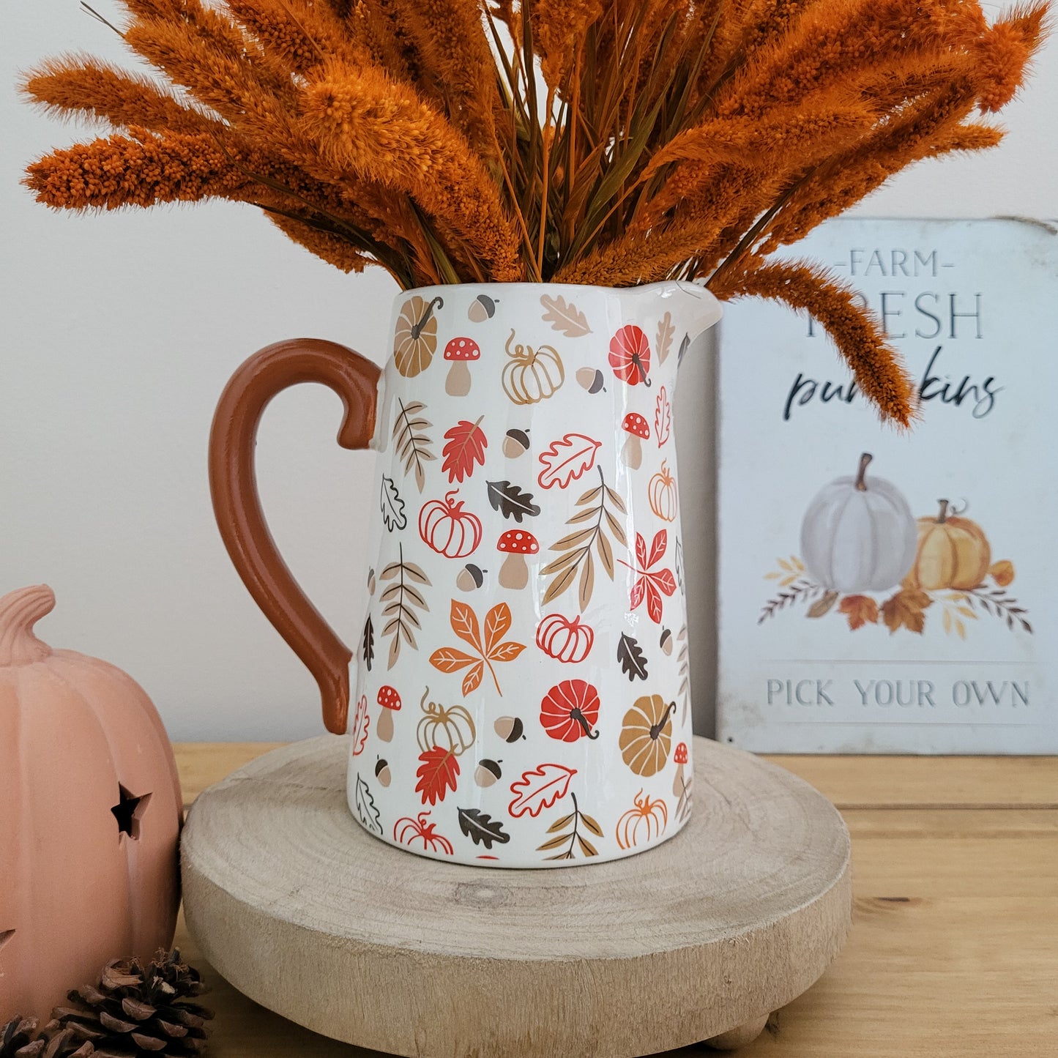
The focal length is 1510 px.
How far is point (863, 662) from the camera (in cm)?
74.5
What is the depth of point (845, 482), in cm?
74.4
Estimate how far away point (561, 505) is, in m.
0.477
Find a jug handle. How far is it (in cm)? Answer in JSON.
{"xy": [247, 501], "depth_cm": 53.6}
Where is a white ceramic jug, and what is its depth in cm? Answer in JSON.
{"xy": [503, 570], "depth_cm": 47.6}
